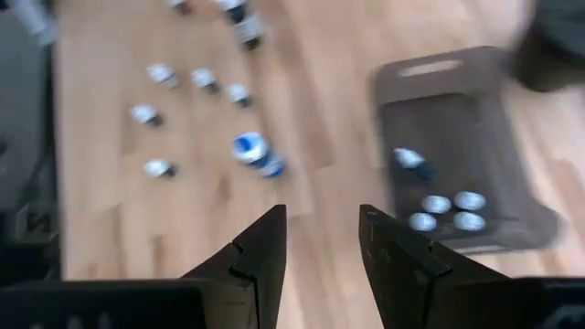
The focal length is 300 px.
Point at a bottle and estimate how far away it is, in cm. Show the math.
Location: (252, 152)
Endpoints: (248, 166), (269, 145)
Size in the image = sqrt((269 - 248)**2 + (166 - 145)**2) = 30 px
Actual size ~ 3.2 cm
Distance from the camera = focal length * actual size / size in the image = 300 * 3.2 / 30 = 32.0 cm
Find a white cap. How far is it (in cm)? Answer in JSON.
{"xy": [470, 222], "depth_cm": 29.1}
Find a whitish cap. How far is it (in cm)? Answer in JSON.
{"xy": [423, 222], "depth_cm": 30.1}
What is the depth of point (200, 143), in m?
0.41
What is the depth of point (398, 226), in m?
0.09
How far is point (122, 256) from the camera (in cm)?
39.7
